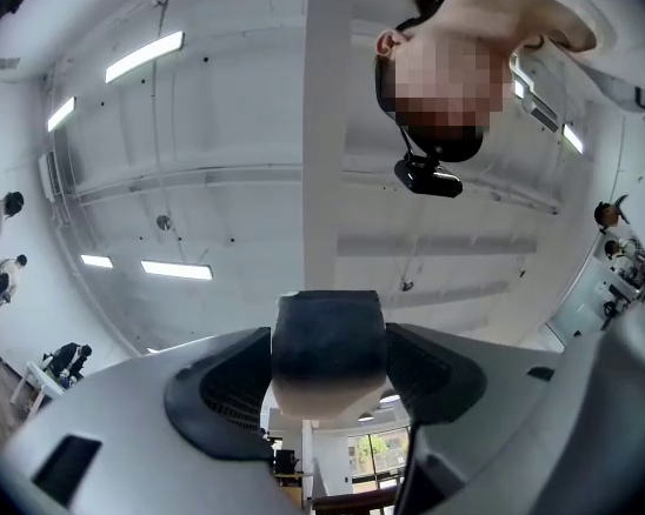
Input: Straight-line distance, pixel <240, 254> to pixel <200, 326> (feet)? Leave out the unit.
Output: 9.8
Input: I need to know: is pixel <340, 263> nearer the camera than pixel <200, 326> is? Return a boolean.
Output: True
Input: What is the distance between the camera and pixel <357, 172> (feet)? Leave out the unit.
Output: 6.6
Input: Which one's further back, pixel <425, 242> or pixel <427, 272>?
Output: pixel <427, 272>
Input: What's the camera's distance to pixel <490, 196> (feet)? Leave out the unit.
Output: 7.4
